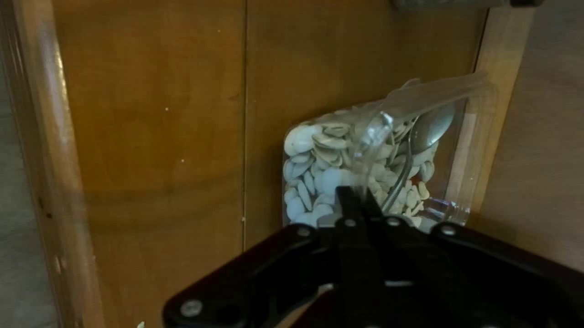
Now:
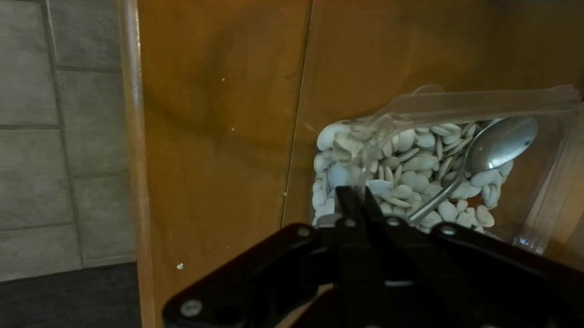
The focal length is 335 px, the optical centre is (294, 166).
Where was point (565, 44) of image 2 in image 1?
[450, 45]
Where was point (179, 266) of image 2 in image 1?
[140, 325]
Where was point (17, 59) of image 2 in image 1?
out of view
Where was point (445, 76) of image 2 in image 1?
[369, 82]
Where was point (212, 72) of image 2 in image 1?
[153, 103]
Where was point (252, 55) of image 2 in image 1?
[193, 81]
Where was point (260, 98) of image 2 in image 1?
[207, 124]
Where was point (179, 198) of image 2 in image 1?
[131, 248]
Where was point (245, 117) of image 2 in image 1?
[194, 146]
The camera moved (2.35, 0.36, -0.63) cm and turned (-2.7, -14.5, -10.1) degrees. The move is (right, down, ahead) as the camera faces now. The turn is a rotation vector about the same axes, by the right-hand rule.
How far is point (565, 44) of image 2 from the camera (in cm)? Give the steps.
In image 1: (450, 45)
Lens distortion: small
Corrected for the turn = (450, 45) rotated by (2.7, 14.5, 10.1) degrees = (600, 46)
Disparity in x = 600 - 565 = 35 px
Pixels from centre = 600 - 294 = 306 px
Depth = (focal length × move right - pixels from centre × move ahead) / disparity = (335 × 2.35 - 306 × (-0.63)) / 35 = (787.25 - (-192.78)) / 35 = 980.03 / 35 = 28.0 cm
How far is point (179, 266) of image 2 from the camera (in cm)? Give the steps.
In image 1: (140, 325)
Lens distortion: small
Corrected for the turn = (140, 325) rotated by (2.7, 14.5, 10.1) degrees = (214, 274)
Disparity in x = 214 - 179 = 35 px
Pixels from centre = 214 - 294 = -80 px
Depth = (focal length × move right - pixels from centre × move ahead) / disparity = (335 × 2.35 - (-80) × (-0.63)) / 35 = (787.25 - 50.4) / 35 = 736.85 / 35 = 21.1 cm
